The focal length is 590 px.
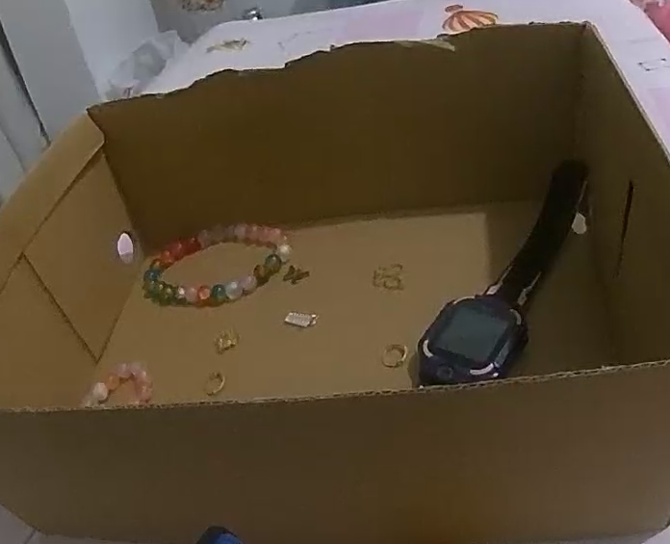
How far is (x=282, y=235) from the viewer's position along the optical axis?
0.363m

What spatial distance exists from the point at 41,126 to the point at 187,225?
1.766 meters

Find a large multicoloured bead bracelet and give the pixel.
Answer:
[217,266]

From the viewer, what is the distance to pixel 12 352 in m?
0.272

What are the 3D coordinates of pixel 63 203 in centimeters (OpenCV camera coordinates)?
(-16.2, -4.4, 32.3)

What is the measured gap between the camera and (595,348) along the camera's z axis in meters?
0.255

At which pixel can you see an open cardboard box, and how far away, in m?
(332,473), 0.164 m

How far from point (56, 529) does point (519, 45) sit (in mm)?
332

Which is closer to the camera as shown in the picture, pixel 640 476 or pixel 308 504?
pixel 640 476

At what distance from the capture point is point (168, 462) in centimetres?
17.2

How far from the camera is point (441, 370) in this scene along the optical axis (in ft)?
0.824

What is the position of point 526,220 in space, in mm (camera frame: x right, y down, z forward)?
(109, -31, 330)

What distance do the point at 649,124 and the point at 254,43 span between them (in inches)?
23.66

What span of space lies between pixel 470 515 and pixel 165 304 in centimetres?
24.3

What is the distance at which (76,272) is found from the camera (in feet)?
1.082

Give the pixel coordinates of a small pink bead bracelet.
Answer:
(120,388)

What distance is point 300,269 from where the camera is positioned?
13.72 inches

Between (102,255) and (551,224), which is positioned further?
(102,255)

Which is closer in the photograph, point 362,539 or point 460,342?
point 362,539

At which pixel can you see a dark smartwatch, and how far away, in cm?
(476, 333), 26.0 cm

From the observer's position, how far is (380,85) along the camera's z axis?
31.2 cm
